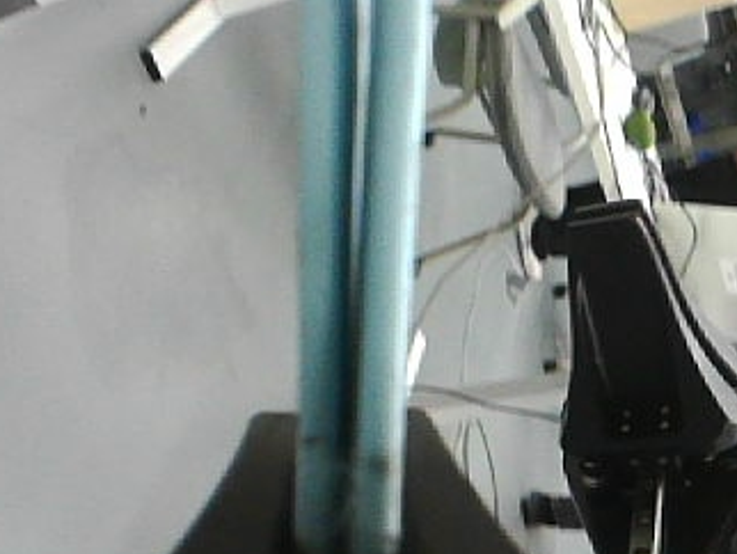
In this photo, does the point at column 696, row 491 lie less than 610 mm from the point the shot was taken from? yes
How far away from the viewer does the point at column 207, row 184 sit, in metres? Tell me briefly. Measured from the camera, the point at column 207, row 184 is 2.124 m away.
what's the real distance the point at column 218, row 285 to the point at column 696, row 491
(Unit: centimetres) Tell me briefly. The point at column 218, row 285 and the point at column 696, row 491 are 179.2 cm apart.
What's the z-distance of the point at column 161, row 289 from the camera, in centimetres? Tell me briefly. The point at column 161, row 289 is at a depth of 190.6 cm.
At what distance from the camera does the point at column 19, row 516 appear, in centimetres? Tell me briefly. The distance from the camera to the point at column 19, row 516 is 148.6 cm.
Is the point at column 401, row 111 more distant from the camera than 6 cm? yes
